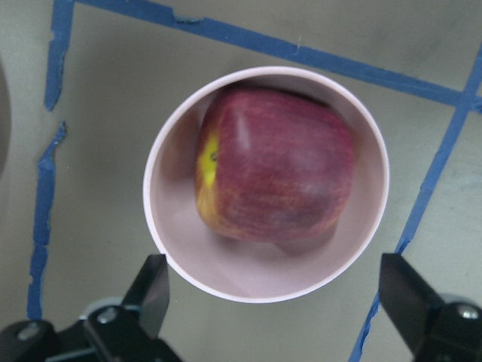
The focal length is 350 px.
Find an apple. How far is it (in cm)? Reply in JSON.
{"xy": [275, 158], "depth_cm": 14.9}
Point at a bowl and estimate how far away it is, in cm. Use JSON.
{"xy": [248, 271], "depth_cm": 20.6}
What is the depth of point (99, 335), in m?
0.090
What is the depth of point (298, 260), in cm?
20.7
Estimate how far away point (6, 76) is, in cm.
18.7
